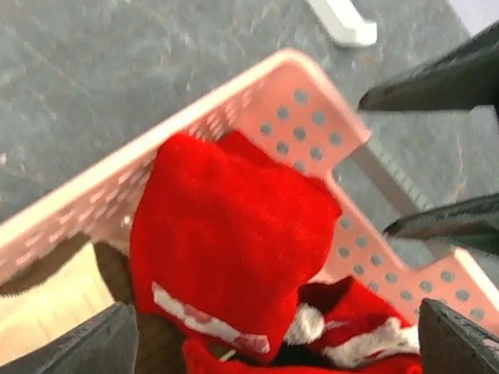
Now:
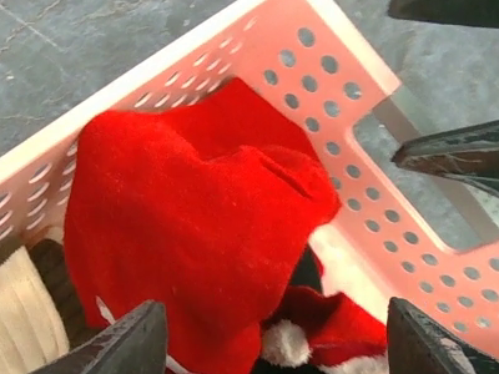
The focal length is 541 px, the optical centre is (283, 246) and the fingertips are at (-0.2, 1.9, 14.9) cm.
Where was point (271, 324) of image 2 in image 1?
[298, 303]
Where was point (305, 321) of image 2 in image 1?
[319, 303]
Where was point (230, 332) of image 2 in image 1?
[281, 295]
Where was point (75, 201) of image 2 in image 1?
[153, 198]
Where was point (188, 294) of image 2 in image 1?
[251, 264]
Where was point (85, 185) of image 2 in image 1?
[164, 185]
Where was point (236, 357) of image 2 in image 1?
[280, 320]
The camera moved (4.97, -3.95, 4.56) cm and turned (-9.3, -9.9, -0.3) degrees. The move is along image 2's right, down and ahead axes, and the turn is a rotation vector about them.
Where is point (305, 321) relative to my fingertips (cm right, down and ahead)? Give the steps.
Match in image 1: (319, 303)
Lens distortion: small
Corrected for the turn = (319, 303) rotated by (9.3, 9.9, 0.3) degrees = (415, 216)
Disparity in x = 415 - 305 = 110 px
Pixels from centre = 415 - 283 = 132 px
Depth = (focal length * move right - pixels from centre * move ahead) / disparity = (541 * 4.97 - 132 * 4.56) / 110 = (2688.77 - 601.92) / 110 = 2086.85 / 110 = 19.0 cm
Right of the camera = (x - centre x) * depth / focal length = (305 - 283) * 19.0 / 541 = 0.8 cm
Down from the camera = (y - centre y) * depth / focal length = (321 - 246) * 19.0 / 541 = 2.6 cm
From the fingertips = (right, down, depth) - fingertips = (0.8, 2.6, 19.0) - (-0.2, 1.9, 14.9) = (1.0, 0.7, 4.1) cm
Between the fingers? no
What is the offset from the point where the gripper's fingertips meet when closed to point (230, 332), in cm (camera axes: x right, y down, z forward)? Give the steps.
Match in image 1: (281, 295)
Lens distortion: small
Corrected for the turn = (281, 295) rotated by (9.3, 9.9, 0.3) degrees = (375, 207)
Disparity in x = 375 - 230 = 145 px
Pixels from centre = 375 - 283 = 92 px
Depth = (focal length * move right - pixels from centre * move ahead) / disparity = (541 * 4.97 - 92 * 4.56) / 145 = (2688.77 - 419.52) / 145 = 2269.25 / 145 = 15.7 cm
Right of the camera = (x - centre x) * depth / focal length = (230 - 283) * 15.7 / 541 = -1.5 cm
Down from the camera = (y - centre y) * depth / focal length = (332 - 246) * 15.7 / 541 = 2.5 cm
From the fingertips = (right, down, depth) - fingertips = (-1.5, 2.5, 15.7) - (-0.2, 1.9, 14.9) = (-1.3, 0.6, 0.8) cm
Between the fingers? maybe
